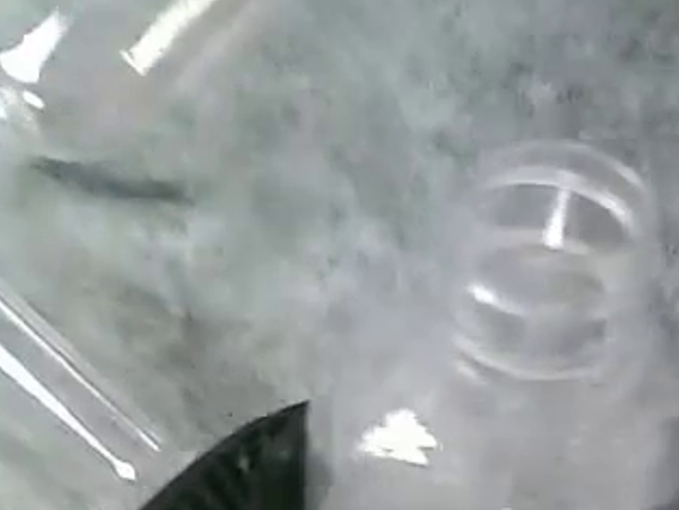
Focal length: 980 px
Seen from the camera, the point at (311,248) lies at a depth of 0.19 m.
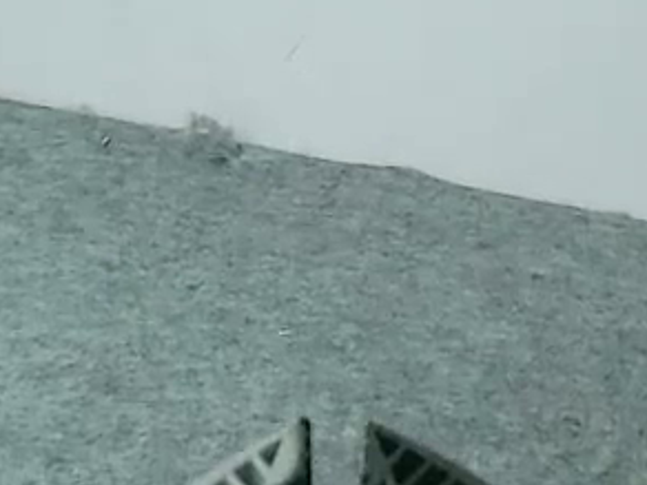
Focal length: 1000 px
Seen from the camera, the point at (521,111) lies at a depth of 0.47 m.
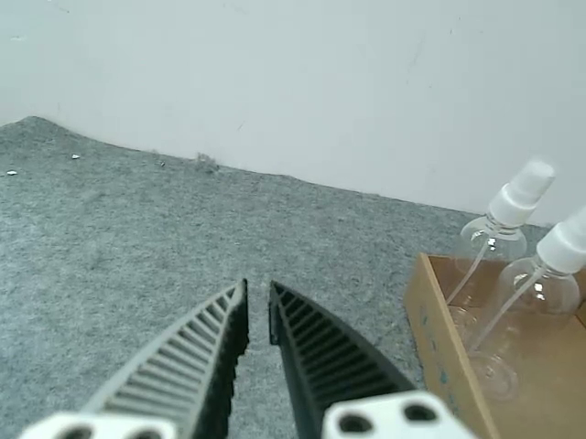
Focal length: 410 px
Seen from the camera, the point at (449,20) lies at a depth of 0.38 m.
